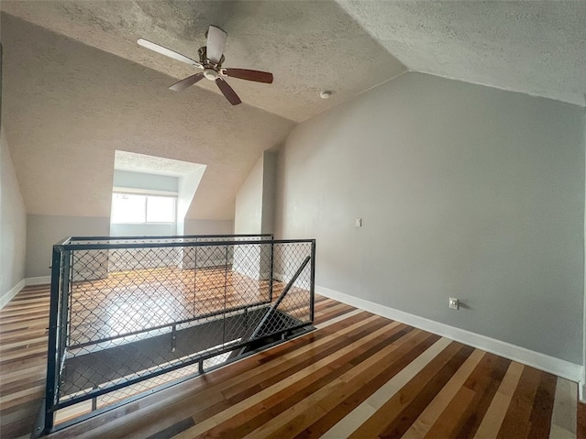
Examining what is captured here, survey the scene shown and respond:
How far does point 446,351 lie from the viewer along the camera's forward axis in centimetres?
221

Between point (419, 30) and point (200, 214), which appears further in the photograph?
point (200, 214)

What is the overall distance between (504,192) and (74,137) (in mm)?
5278

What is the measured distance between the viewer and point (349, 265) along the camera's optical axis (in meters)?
3.42

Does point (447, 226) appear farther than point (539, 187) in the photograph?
Yes

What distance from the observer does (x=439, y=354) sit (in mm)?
2164

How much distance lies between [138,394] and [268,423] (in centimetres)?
92

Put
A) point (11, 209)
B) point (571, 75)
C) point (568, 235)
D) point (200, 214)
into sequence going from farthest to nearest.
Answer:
1. point (200, 214)
2. point (11, 209)
3. point (568, 235)
4. point (571, 75)

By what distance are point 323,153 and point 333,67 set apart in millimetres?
1361

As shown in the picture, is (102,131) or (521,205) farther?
(102,131)

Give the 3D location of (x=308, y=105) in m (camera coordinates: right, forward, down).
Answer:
(0.25, 3.74, -1.83)

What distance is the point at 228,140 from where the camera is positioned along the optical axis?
4.21 meters

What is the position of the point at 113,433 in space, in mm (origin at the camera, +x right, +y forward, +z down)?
(-985, 1275, 1176)

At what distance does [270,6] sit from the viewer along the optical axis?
189 cm

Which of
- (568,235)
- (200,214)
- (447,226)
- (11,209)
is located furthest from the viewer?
(200,214)

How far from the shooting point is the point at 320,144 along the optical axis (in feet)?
13.0

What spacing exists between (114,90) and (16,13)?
0.91 metres

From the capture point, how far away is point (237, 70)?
6.93 ft

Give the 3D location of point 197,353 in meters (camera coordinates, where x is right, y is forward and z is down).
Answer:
(-0.87, 2.13, 1.23)

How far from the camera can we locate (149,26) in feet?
7.10

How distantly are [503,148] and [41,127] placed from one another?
537cm

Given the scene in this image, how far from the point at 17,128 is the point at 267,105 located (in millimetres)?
3257

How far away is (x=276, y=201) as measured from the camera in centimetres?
485
